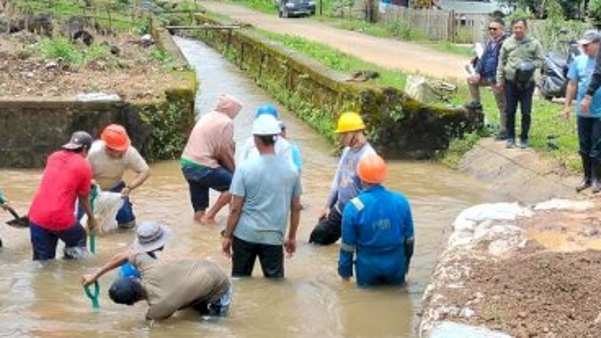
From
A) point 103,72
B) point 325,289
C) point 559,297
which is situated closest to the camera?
point 559,297

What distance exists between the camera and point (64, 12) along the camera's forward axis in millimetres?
30260

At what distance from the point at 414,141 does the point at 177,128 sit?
326cm

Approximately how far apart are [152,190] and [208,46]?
69.4 ft

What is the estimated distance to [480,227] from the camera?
699cm

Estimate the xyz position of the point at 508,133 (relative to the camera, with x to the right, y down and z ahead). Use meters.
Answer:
(2.59, -0.45, 11.24)

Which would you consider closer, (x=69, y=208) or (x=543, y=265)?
(x=543, y=265)

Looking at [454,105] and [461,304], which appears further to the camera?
[454,105]

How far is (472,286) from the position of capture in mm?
5698

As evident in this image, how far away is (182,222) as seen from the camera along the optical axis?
9.37m

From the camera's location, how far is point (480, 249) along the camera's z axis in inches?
258

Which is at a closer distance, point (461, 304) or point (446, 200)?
point (461, 304)

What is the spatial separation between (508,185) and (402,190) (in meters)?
1.26

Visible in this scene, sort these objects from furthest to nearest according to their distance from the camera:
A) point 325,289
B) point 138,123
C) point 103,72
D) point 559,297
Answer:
point 103,72 → point 138,123 → point 325,289 → point 559,297

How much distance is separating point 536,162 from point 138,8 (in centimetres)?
2216

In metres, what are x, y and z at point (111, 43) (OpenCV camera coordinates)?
(-4.08, -2.72, 19.65)

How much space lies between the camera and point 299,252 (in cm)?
823

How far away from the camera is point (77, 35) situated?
20.6 metres

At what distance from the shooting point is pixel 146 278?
6166 mm

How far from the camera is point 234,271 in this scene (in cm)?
716

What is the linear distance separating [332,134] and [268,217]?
6910 mm

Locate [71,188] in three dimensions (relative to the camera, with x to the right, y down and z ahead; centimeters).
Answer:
(-184, 16, 730)

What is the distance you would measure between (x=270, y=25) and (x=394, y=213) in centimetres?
3126
